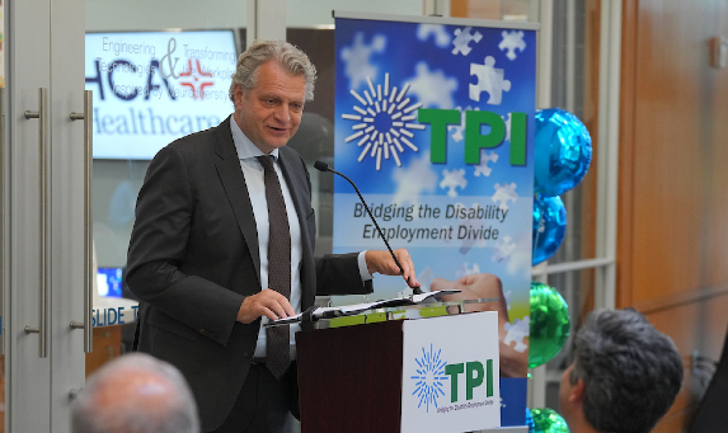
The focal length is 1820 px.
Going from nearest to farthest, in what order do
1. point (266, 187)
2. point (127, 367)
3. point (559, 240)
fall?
1. point (127, 367)
2. point (266, 187)
3. point (559, 240)

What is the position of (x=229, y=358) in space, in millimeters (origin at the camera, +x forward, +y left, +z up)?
(4093, 302, -319)

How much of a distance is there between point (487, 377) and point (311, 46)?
3357 mm

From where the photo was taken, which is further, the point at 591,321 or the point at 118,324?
the point at 118,324

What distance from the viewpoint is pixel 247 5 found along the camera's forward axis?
6.58 m

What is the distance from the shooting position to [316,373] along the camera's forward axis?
148 inches

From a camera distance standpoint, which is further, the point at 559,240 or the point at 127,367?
the point at 559,240

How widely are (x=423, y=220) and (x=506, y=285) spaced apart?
1.68ft

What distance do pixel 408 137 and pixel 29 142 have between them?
1852 millimetres

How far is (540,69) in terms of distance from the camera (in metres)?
9.34

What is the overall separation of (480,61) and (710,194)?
637cm

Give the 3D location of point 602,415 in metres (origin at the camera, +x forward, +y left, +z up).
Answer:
(4.02, -0.53, -0.44)

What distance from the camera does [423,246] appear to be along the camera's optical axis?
257 inches

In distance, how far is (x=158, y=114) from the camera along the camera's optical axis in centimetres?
587

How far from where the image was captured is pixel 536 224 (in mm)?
7681

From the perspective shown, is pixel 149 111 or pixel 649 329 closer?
pixel 649 329

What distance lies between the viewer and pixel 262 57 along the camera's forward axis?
168 inches

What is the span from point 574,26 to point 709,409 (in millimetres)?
2402

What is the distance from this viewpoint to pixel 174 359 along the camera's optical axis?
4.14 metres

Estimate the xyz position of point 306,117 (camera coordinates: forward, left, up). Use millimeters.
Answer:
(7124, 223, 387)

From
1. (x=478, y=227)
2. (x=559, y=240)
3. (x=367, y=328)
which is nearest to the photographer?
(x=367, y=328)

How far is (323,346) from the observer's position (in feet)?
12.3

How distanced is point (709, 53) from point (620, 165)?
88.7 inches
